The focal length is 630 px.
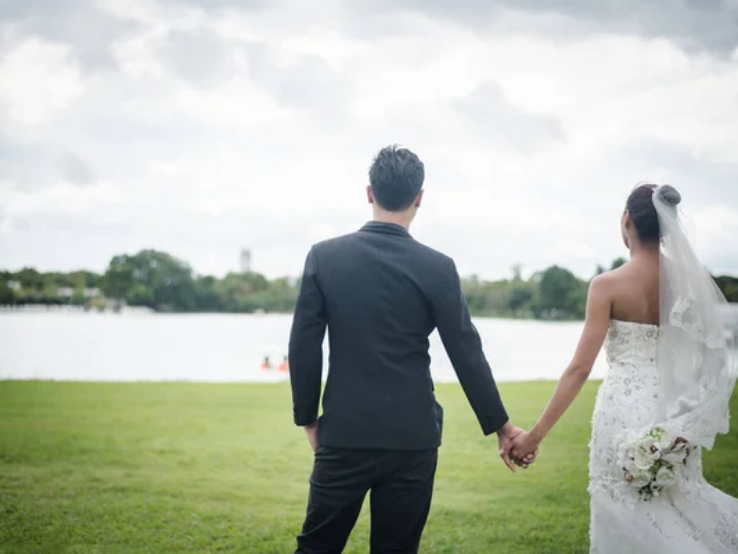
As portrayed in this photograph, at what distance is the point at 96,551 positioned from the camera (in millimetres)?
5189

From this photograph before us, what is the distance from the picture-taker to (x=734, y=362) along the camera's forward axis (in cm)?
390

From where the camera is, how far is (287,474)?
8.05 m

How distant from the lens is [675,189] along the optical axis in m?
3.92

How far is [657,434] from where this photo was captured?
364 centimetres

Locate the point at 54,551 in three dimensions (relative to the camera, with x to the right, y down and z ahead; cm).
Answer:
(-261, 228, 515)

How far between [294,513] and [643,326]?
410 centimetres

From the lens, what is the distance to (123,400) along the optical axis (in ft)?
47.1

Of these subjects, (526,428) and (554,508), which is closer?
(554,508)

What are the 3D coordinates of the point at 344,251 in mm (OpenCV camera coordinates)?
(-123, -126, 3080)

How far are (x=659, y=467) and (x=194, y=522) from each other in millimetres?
4307

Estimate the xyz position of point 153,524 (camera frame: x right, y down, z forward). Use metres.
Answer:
(-2.05, 2.35, 5.91)

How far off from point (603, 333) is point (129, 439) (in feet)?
27.5

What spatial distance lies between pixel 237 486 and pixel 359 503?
4.77 m

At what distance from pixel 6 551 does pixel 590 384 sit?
1613 centimetres

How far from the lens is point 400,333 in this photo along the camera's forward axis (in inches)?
117

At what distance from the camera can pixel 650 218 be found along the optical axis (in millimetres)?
3893

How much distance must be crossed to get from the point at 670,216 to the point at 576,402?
10.9 m

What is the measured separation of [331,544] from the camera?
9.91 ft

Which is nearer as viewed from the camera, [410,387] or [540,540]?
[410,387]

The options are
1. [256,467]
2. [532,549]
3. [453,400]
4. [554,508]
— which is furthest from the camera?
[453,400]

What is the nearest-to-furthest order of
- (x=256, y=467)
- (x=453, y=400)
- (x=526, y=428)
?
(x=256, y=467) → (x=526, y=428) → (x=453, y=400)

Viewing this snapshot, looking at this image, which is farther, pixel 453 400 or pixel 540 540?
pixel 453 400
